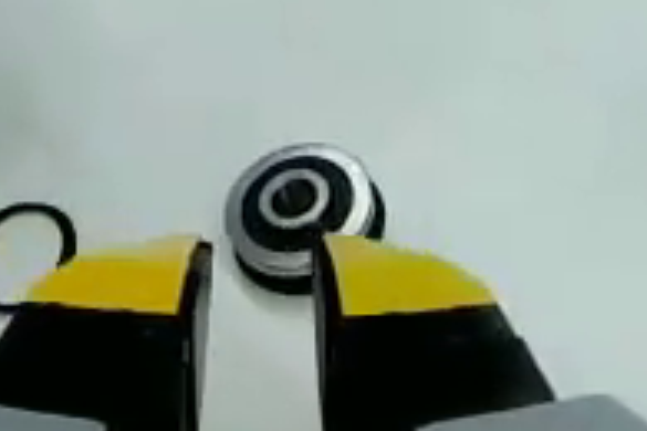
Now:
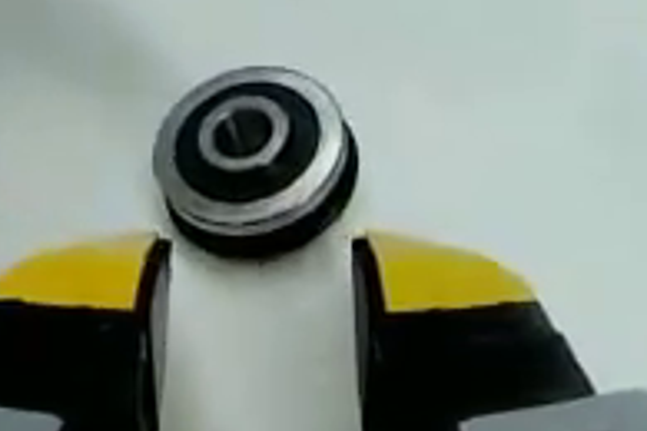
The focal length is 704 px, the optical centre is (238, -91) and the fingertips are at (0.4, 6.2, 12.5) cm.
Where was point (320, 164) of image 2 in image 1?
[354, 217]
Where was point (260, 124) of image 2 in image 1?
[307, 190]
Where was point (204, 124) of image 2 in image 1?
[262, 192]
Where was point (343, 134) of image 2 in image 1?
[371, 192]
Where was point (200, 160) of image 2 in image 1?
[262, 221]
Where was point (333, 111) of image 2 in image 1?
[362, 175]
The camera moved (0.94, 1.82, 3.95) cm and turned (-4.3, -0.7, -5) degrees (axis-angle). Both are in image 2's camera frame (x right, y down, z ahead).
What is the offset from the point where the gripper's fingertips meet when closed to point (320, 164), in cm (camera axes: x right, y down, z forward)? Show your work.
In image 1: (354, 217)
Lens distortion: too large to triangulate
Depth by eye ≈ 13.1 cm
Right of the camera ≈ 1.6 cm
Down from the camera ≈ 5.0 cm
Offset = (right, down, depth) - fingertips = (1.6, 5.0, 13.1) - (0.4, 6.2, 12.5) = (1.2, -1.2, 0.6) cm
Would the fingertips close on that exact spot? maybe
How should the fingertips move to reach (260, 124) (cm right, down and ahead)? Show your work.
In image 1: (307, 190)
Lens distortion: large, but it has little effect on this depth
Without the rotation = (307, 190) rotated by (4.3, 0.7, 5) degrees = (292, 136)
Shift in x = 292 - 260 = 32 px
Pixels from centre = 292 - 238 = 54 px
Depth = (focal length * move right - pixels from centre * move ahead) / shift = (704 * 0.94 - 54 * 3.95) / 32 = (661.76 - 213.3) / 32 = 448.46 / 32 = 14.0 cm
Right of the camera = (x - centre x) * depth / focal length = (260 - 238) * 14.0 / 704 = 0.4 cm
Down from the camera = (y - centre y) * depth / focal length = (124 - (-91)) * 14.0 / 704 = 4.3 cm
Offset = (right, down, depth) - fingertips = (0.4, 4.3, 14.0) - (0.4, 6.2, 12.5) = (0.0, -1.9, 1.5) cm
Would the fingertips close on that exact spot? maybe
